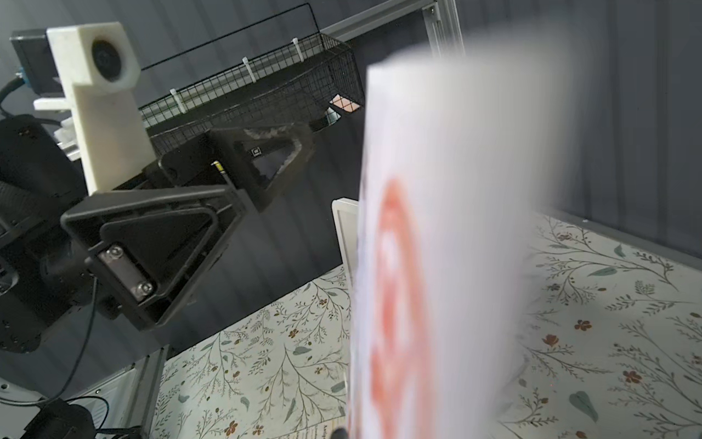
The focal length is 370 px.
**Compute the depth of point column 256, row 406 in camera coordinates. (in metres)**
0.50 m

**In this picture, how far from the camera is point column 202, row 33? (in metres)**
0.61 m

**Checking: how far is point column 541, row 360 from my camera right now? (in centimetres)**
39 cm

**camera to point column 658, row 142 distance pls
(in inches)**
18 in

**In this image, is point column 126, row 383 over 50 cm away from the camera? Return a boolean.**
True

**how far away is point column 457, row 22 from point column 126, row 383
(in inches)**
34 in

